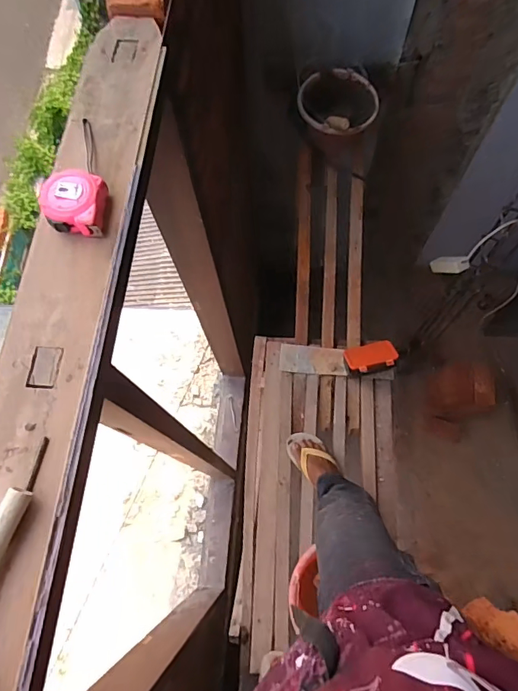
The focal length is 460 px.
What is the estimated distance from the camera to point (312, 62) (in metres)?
1.841

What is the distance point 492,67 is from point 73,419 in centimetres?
199.6

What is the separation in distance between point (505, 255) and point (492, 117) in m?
0.749

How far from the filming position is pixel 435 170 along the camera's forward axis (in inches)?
91.83

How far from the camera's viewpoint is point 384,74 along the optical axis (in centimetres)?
182.9

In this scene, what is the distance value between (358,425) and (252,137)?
56.13 inches

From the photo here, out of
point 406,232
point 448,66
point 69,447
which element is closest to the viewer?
point 69,447

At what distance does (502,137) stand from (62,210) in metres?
2.112

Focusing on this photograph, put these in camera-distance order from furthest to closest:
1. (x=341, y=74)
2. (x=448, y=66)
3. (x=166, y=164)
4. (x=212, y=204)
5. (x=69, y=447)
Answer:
(x=448, y=66), (x=341, y=74), (x=212, y=204), (x=166, y=164), (x=69, y=447)

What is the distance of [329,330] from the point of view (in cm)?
152.6

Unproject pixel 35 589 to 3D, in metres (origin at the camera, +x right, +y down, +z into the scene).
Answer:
(-0.239, 0.262, 0.493)

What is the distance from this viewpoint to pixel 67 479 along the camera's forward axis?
0.540m

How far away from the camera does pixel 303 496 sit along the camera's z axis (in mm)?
1330

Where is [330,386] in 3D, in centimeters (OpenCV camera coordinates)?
(22.7, 12.9, 146.1)

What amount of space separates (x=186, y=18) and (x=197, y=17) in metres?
0.075

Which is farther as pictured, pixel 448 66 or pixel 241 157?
pixel 241 157

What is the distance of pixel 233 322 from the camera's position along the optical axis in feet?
6.292

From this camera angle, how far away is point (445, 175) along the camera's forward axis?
2.355 metres

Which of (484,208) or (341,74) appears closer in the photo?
(341,74)

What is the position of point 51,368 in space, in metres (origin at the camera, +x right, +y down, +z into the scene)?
(-0.265, 0.029, 0.588)

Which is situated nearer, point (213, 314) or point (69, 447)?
point (69, 447)

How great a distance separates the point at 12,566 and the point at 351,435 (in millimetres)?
1074

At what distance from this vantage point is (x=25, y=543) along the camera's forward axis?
0.510 meters
